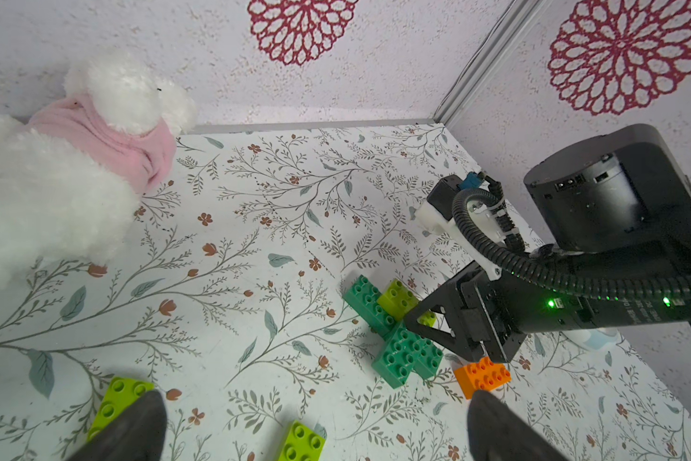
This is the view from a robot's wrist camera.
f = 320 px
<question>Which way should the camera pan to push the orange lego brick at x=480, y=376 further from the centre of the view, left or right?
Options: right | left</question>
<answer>left</answer>
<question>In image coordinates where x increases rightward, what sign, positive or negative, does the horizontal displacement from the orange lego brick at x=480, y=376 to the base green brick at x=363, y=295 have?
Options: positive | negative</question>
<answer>negative</answer>
